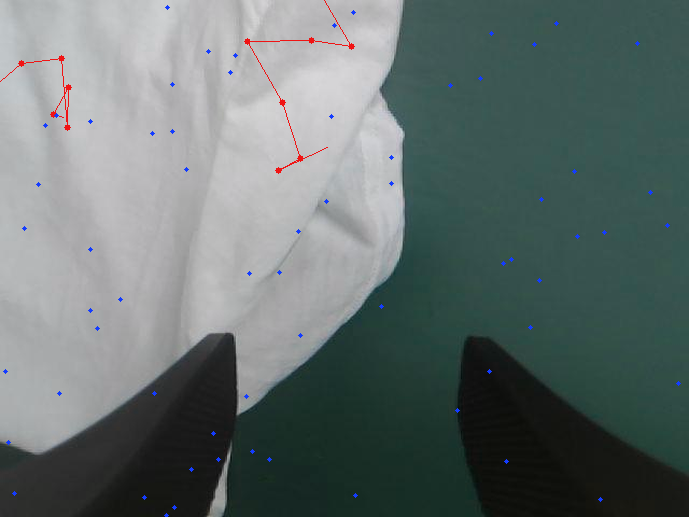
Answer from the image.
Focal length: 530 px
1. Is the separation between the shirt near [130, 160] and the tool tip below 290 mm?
yes
